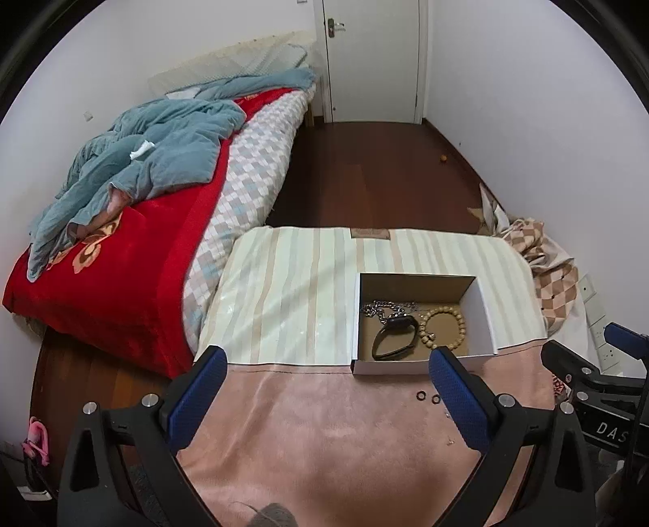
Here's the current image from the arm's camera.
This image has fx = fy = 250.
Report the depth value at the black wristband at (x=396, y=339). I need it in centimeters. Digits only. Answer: 33.5
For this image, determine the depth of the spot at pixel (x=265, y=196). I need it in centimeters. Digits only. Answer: 58.3
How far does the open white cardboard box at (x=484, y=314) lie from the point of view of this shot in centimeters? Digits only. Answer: 27.6
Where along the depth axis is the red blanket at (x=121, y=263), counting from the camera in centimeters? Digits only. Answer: 38.3
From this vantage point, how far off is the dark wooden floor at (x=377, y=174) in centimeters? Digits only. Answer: 138.7
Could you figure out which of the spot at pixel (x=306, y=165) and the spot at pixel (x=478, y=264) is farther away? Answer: spot at pixel (x=306, y=165)
